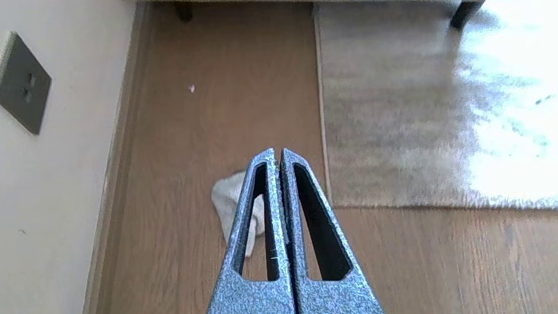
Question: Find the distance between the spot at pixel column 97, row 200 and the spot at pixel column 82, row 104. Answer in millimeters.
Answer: 165mm

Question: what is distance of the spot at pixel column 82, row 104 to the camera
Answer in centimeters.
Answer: 57.6cm

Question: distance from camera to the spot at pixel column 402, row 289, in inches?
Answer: 27.7in

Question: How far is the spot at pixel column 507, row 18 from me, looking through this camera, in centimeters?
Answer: 99.8cm

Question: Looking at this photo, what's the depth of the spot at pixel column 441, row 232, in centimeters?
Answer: 75.7cm

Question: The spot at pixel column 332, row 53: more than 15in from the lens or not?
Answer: yep

